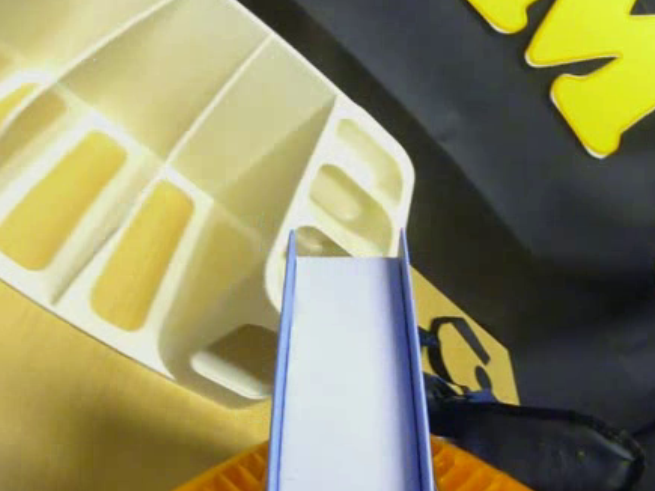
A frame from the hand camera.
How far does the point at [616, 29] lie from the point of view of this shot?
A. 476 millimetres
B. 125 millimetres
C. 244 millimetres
A. 476 millimetres
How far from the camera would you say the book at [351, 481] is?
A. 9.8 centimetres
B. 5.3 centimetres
A. 9.8 centimetres
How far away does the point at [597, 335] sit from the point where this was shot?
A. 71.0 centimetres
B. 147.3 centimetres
A. 71.0 centimetres
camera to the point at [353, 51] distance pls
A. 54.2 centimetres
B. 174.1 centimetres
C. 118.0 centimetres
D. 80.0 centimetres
A. 54.2 centimetres
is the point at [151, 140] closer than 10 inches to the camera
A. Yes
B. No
B. No
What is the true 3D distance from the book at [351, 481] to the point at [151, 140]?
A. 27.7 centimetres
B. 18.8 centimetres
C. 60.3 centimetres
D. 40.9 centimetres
D. 40.9 centimetres
